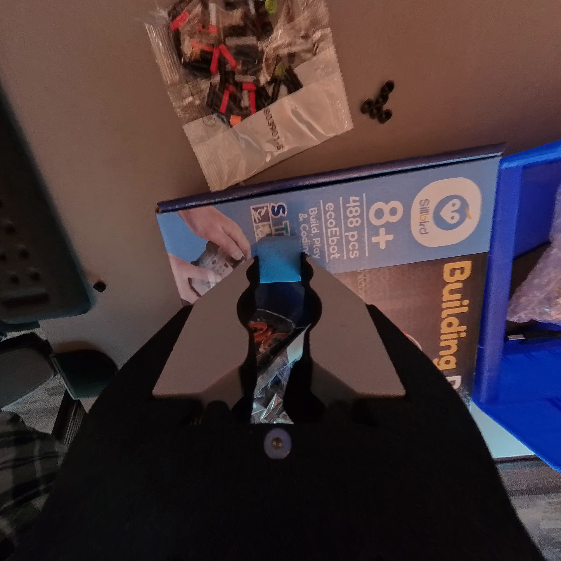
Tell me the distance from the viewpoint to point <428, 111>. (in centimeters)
The depth of point <428, 111> is 18.6 centimeters.
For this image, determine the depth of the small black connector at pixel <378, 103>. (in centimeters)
The small black connector at pixel <378, 103> appears at a camera distance of 18.1 centimeters.
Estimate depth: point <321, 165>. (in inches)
From the viewpoint of this photo, point <321, 165> is 7.9 inches away.
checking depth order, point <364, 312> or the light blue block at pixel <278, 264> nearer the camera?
Comparing how far point <364, 312> and the light blue block at pixel <278, 264> are from the camera, the nearer is point <364, 312>.
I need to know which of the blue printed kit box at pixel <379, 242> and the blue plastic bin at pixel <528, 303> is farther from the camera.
Between the blue plastic bin at pixel <528, 303> and the blue printed kit box at pixel <379, 242>, the one that lies farther from the camera is the blue plastic bin.
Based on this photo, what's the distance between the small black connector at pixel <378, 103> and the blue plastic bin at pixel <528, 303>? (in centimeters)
The distance of the small black connector at pixel <378, 103> from the blue plastic bin at pixel <528, 303> is about 20.8 centimeters.
